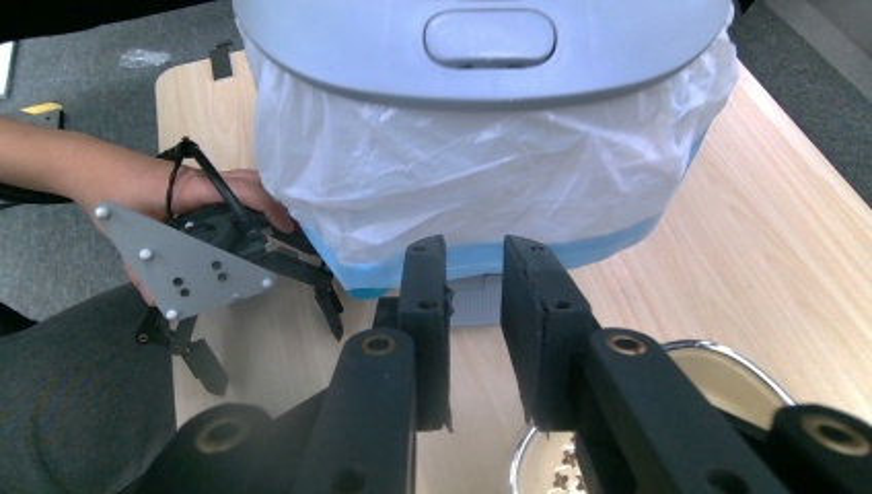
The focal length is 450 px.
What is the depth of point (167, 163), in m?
0.301
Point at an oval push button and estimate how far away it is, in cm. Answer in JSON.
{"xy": [474, 38], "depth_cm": 13.9}
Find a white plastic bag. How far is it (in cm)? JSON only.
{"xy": [389, 175], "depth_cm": 15.9}
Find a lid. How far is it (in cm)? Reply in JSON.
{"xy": [498, 54], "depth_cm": 13.7}
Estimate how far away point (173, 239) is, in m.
0.233
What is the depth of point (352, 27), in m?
0.142
